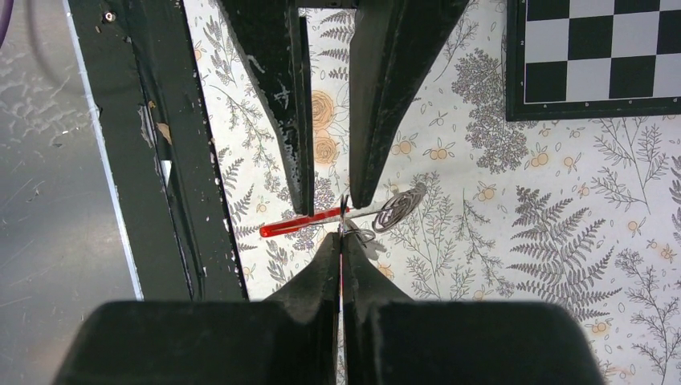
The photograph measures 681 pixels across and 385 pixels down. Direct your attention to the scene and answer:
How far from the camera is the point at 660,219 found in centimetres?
32.9

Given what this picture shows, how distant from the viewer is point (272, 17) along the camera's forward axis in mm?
80

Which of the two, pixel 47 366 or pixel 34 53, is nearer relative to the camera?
pixel 34 53

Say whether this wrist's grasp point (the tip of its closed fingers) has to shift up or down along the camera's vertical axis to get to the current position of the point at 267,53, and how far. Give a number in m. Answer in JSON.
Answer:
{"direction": "up", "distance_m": 0.054}

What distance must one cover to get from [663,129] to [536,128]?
0.113m

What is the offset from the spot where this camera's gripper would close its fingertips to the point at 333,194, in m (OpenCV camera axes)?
(-0.010, -0.020, 0.211)

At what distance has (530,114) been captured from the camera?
31.2cm

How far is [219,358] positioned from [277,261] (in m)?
0.356

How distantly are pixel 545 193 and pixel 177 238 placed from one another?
388 mm

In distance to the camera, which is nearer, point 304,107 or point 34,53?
point 304,107

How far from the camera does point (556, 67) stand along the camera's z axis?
0.305m

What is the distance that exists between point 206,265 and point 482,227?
0.297 m

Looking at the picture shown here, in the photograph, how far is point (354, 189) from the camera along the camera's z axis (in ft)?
0.427

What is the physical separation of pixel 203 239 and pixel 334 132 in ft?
0.608

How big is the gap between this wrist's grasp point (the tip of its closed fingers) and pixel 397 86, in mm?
74

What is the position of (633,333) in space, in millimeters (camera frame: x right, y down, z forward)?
(290, 137, 344)

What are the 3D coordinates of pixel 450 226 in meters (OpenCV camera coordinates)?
(0.108, 0.031, 0.352)

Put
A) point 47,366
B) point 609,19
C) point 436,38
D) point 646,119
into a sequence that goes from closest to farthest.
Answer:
point 436,38
point 609,19
point 646,119
point 47,366

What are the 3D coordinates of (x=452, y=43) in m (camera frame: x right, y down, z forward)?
(0.104, -0.147, 0.331)

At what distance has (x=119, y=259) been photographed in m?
0.395

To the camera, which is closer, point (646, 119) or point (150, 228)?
point (646, 119)

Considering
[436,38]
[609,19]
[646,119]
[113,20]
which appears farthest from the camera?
[113,20]

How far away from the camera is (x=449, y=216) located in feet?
1.150

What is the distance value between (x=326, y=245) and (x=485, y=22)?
0.306 metres

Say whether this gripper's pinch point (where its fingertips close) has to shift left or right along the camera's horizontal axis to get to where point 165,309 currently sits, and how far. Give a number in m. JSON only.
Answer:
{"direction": "left", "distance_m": 0.017}

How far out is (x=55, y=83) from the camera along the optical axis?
1.241 feet

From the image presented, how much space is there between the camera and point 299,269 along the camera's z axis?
1.230ft
